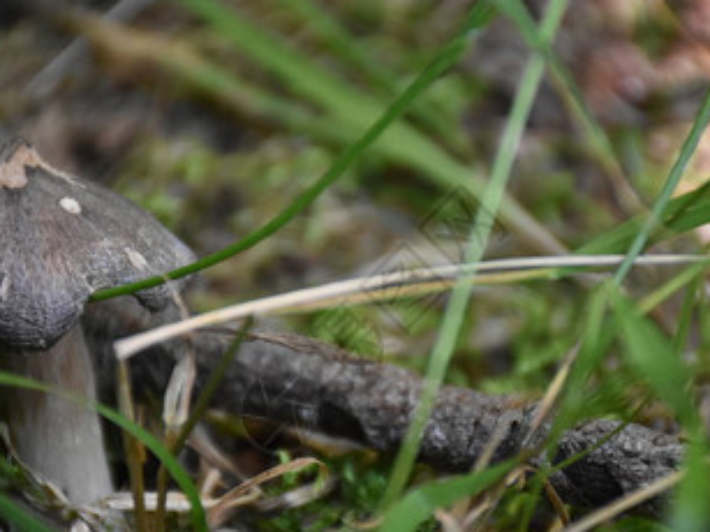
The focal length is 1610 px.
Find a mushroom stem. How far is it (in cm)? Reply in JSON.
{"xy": [58, 419], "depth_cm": 26.0}
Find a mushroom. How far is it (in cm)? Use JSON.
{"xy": [26, 292], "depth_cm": 22.9}
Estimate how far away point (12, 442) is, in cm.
26.5
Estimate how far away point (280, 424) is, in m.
0.271
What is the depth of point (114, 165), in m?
0.340
